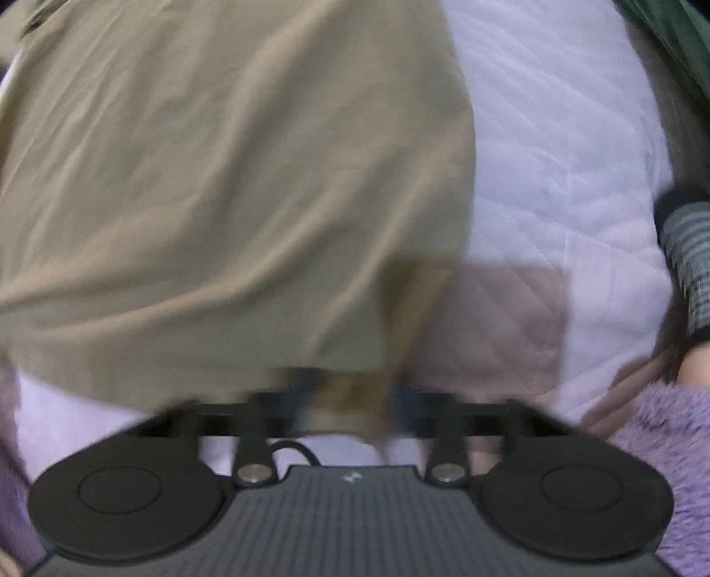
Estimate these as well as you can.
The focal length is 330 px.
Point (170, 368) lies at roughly 158 mm from the camera.
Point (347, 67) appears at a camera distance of 150 mm.
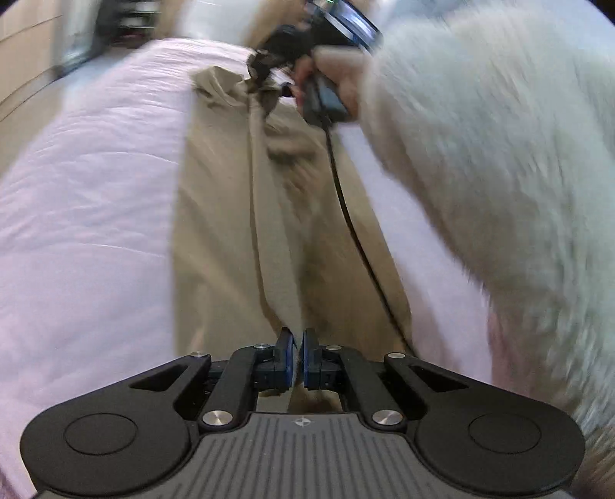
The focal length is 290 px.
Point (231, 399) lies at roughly 69 mm from the camera.
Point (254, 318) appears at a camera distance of 225 mm.
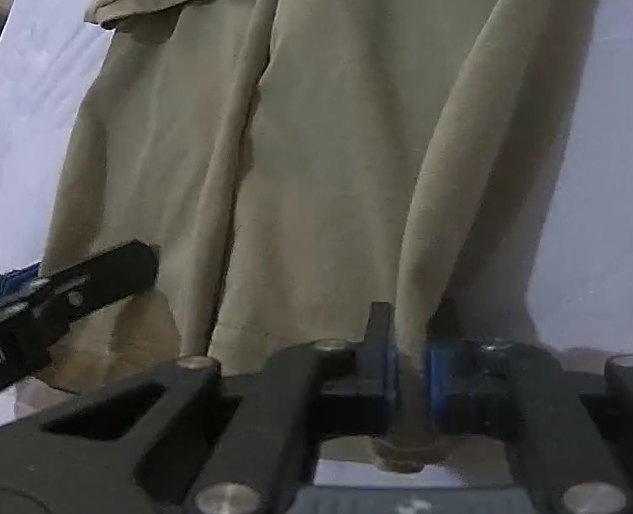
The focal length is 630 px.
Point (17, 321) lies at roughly 178 mm from the camera.
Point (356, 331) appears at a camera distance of 163 mm.
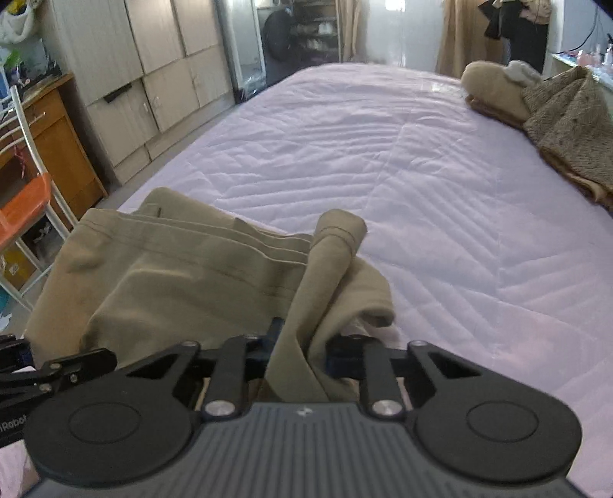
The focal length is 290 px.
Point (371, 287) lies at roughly 118 mm from the camera.
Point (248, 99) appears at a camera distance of 1933 mm.
